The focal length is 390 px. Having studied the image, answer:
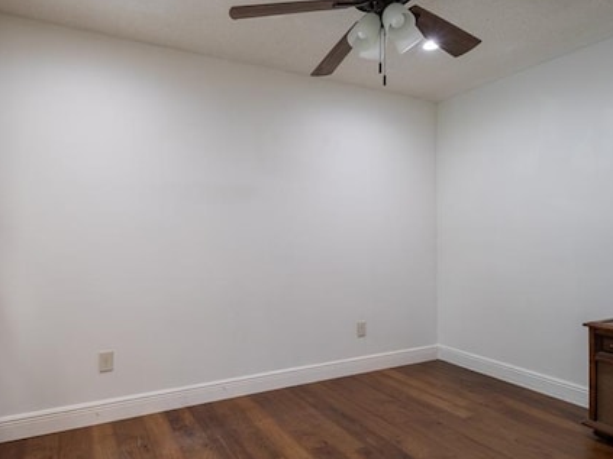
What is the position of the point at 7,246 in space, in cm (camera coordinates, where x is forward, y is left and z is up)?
(209, 176, -10)

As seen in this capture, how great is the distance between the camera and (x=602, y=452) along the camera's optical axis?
2403 mm

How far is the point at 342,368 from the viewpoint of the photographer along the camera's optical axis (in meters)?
3.40

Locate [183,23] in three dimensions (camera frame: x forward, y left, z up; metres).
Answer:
(2.36, 0.77, 1.27)

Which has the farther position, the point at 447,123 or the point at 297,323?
the point at 447,123

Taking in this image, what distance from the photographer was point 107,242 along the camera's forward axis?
7.84 feet

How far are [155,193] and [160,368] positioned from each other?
120 centimetres

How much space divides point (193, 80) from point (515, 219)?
9.08 feet

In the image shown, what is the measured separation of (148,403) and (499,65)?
141 inches

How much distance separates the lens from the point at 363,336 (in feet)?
11.7

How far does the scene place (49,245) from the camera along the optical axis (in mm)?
2205

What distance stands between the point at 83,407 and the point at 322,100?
287cm

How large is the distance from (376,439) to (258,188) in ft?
6.05

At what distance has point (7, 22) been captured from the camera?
2.11m

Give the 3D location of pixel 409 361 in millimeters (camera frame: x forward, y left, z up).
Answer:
(3821, -923, -1228)

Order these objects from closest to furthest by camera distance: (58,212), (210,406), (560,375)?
(58,212)
(210,406)
(560,375)

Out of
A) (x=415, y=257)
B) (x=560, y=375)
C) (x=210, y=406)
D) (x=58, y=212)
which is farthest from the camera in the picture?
(x=415, y=257)

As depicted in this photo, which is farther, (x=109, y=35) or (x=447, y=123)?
(x=447, y=123)

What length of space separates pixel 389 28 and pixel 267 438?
7.42 ft

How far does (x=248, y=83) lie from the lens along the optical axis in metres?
2.99

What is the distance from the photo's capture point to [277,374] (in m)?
3.06

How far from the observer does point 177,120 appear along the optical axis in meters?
2.67

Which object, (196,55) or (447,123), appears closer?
(196,55)
